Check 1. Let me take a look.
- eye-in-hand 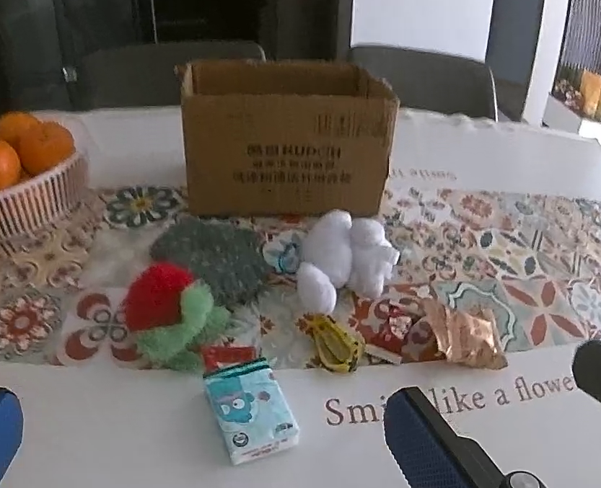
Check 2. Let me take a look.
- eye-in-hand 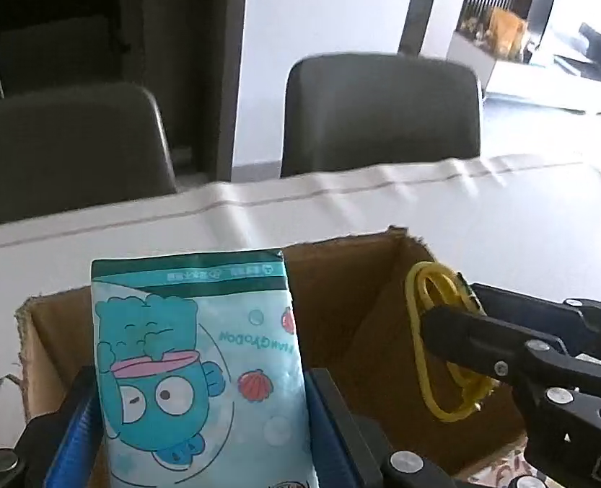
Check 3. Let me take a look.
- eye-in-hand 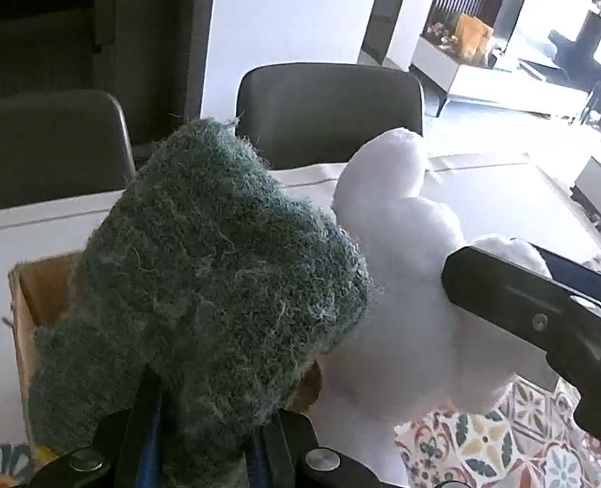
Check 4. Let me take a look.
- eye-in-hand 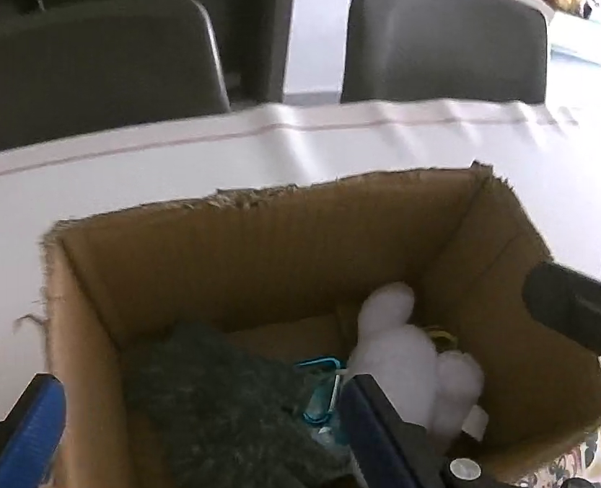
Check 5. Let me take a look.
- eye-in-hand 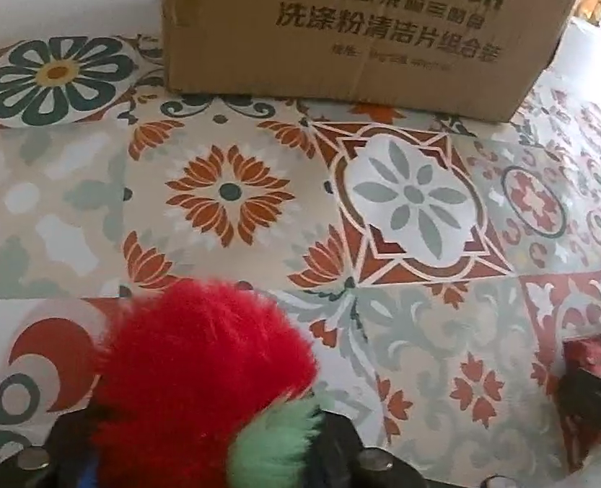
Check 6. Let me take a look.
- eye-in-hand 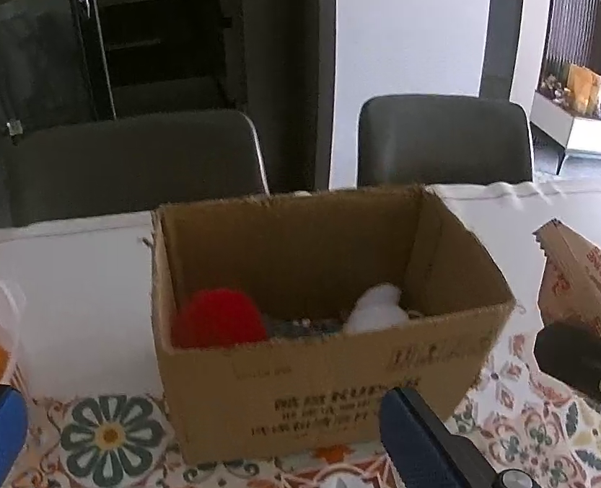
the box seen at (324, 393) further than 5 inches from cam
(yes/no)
yes
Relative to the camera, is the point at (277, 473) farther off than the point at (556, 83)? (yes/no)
no
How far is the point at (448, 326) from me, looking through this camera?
10.2 inches
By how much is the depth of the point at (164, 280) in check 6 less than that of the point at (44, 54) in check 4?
1.9 inches
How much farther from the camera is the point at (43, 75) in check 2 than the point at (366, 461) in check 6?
61.9 inches
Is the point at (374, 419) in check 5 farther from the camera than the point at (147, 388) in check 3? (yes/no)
yes
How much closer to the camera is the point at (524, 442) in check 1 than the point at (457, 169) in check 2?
11.9 inches
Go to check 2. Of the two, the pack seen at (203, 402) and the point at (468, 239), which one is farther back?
the point at (468, 239)
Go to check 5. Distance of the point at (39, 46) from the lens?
9.2 inches
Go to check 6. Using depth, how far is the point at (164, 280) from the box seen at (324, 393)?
5.3 inches
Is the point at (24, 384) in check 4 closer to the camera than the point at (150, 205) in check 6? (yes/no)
yes
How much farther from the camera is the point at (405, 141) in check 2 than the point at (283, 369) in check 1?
11.0 inches
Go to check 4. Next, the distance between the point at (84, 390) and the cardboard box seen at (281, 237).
4.7 inches
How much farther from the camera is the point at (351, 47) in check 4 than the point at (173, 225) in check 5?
12.6 inches
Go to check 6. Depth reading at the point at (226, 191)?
24.3 inches
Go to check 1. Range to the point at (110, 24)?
57.3 inches
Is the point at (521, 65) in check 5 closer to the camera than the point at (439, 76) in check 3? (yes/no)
yes
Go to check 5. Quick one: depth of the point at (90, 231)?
6.5 inches
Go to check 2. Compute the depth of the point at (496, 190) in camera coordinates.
24.5 inches
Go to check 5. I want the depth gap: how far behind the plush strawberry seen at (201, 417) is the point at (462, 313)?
4.0 inches
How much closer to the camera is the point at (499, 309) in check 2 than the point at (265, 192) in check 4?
1.6 inches
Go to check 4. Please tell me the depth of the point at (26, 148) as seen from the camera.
15.1 inches
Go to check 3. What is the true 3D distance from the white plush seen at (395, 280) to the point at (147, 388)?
3.1 inches
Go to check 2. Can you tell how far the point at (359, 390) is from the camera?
13.9 inches
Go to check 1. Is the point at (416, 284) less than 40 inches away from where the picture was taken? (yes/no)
yes
